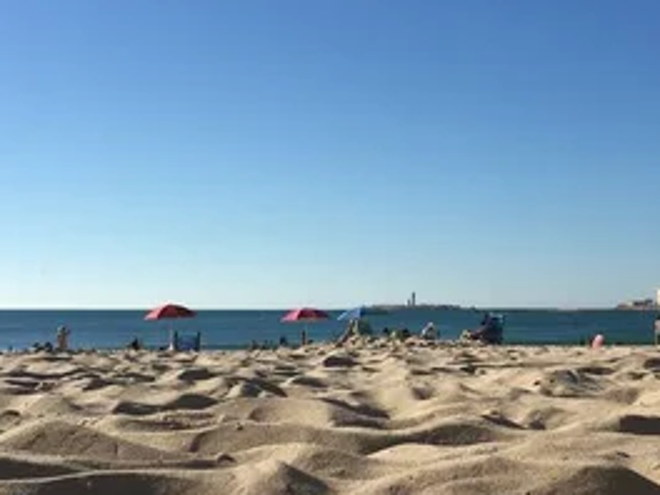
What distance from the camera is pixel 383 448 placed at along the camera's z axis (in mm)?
3038

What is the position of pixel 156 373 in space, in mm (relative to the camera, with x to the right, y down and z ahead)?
(-1119, 829, 6668)

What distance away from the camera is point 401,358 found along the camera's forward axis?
7.89 meters

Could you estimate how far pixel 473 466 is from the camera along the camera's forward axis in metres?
2.49

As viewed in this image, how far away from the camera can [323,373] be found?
6239mm

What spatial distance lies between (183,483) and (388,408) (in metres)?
1.72

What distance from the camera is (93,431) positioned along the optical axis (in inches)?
126

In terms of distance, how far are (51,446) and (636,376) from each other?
352 cm

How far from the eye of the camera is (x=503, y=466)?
244 cm

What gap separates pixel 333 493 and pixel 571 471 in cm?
56

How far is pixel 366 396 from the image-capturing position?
14.8 feet

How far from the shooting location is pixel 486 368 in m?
6.47

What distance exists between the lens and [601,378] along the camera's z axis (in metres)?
5.33

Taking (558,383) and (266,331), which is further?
(266,331)

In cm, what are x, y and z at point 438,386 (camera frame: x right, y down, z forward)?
(53, 68, 491)

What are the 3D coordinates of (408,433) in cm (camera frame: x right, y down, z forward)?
(25, 59, 319)

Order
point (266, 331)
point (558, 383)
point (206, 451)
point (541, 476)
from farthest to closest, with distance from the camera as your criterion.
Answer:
point (266, 331)
point (558, 383)
point (206, 451)
point (541, 476)

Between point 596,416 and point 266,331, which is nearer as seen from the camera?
point 596,416

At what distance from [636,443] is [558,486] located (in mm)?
825

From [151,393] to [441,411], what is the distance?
1681 mm

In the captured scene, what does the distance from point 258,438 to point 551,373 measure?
8.53 feet

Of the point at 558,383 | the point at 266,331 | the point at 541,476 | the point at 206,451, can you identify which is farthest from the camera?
the point at 266,331

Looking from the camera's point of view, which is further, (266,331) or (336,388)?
(266,331)
